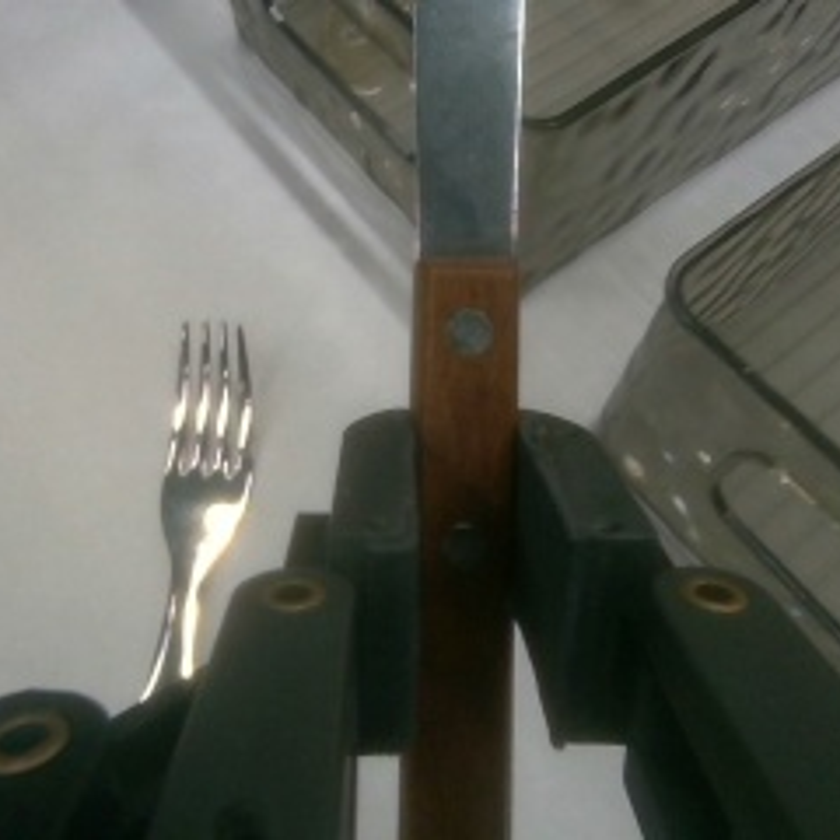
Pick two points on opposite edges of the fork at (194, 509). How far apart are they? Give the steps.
Physical size ≈ 2.1 cm
Opposite edges: (163, 506), (240, 515)
Size in the image = √((240 - 163)² + (515 - 506)²) = 78 px
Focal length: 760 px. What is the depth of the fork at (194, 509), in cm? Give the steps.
Distance = focal length × physical size / size in the image = 760 × 2.1 / 78 = 20.5 cm
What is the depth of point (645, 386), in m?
0.174
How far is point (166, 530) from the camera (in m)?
0.208
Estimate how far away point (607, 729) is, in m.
0.073
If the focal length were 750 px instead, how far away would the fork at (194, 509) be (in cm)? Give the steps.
Distance = focal length × physical size / size in the image = 750 × 2.1 / 78 = 20.2 cm
